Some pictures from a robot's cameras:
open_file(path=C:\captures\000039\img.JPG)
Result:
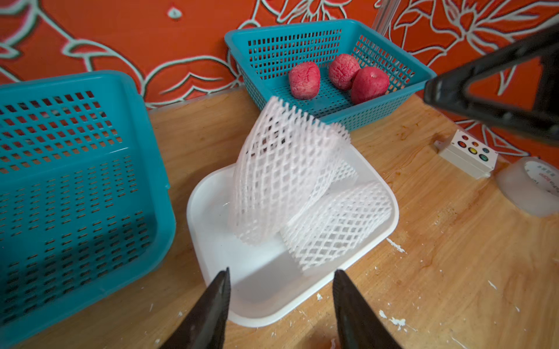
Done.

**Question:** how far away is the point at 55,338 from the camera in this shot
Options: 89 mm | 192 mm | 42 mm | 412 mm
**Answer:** 192 mm

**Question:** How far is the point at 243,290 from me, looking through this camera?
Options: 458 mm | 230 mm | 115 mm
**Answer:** 230 mm

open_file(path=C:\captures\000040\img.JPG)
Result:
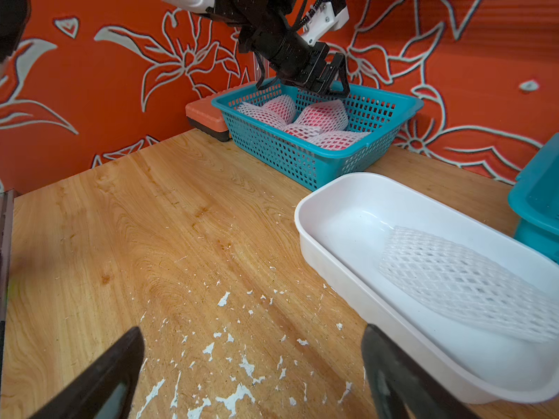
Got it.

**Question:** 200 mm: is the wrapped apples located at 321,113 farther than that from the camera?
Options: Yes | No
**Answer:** Yes

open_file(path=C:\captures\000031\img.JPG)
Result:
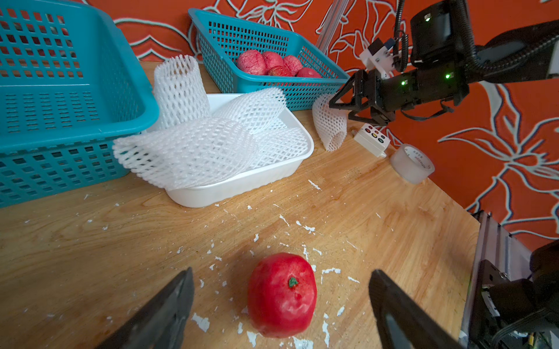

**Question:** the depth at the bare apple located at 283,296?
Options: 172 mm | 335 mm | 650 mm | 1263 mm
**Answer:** 172 mm

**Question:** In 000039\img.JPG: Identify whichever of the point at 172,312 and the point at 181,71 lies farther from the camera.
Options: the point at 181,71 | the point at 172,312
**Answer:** the point at 181,71

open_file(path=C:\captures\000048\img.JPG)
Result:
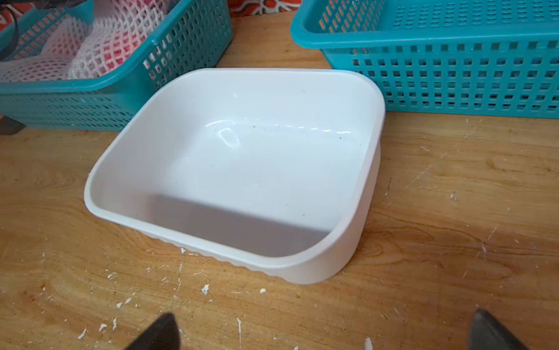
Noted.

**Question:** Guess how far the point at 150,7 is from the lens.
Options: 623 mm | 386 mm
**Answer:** 386 mm

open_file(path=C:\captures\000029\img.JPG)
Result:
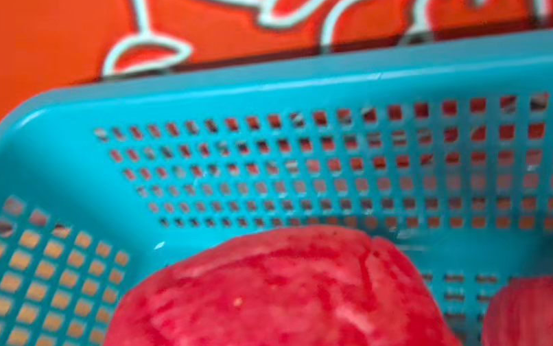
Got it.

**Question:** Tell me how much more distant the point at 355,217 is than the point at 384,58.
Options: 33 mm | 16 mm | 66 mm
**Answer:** 66 mm

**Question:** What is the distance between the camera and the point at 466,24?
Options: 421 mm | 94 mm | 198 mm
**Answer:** 198 mm

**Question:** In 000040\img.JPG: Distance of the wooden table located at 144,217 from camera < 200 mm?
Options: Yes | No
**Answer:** No

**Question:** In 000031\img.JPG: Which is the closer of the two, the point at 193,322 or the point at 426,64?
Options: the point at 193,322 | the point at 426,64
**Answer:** the point at 193,322

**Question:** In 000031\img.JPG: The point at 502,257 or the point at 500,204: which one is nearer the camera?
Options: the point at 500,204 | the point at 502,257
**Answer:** the point at 502,257

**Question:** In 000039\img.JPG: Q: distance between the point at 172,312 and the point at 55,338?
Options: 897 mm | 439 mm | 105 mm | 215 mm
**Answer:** 105 mm

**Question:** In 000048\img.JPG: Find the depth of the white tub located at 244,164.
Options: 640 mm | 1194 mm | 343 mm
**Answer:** 343 mm

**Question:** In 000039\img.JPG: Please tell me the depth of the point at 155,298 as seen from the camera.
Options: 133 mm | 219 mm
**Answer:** 219 mm

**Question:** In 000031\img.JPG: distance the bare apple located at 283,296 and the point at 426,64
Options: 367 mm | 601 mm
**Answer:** 367 mm

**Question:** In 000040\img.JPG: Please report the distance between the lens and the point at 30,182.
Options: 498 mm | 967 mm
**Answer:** 498 mm

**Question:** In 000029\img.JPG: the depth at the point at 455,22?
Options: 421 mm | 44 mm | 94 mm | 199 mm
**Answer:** 199 mm

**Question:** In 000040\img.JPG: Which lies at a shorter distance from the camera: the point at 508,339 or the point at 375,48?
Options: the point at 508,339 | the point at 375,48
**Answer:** the point at 508,339

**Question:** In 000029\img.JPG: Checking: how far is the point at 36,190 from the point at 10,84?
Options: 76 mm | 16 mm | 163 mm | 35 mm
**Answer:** 76 mm

